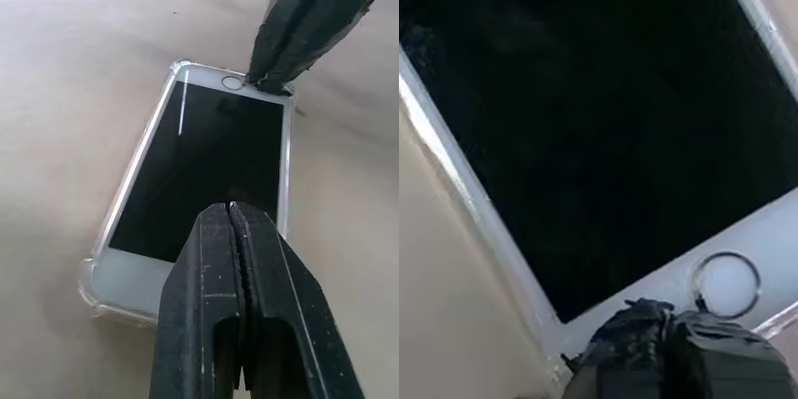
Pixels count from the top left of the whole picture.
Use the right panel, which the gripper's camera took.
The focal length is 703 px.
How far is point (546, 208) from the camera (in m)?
0.10
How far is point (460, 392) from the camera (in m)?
0.10
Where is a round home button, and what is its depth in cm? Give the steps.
Location: (726, 280)
Edges: (692, 285), (759, 285)
Apparent size = 759 - 692 = 67 px
Physical size ≈ 1.1 cm
Distance = focal length × physical size / apparent size = 703 × 1.1 / 67 = 11.5 cm
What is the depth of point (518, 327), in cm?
10.7
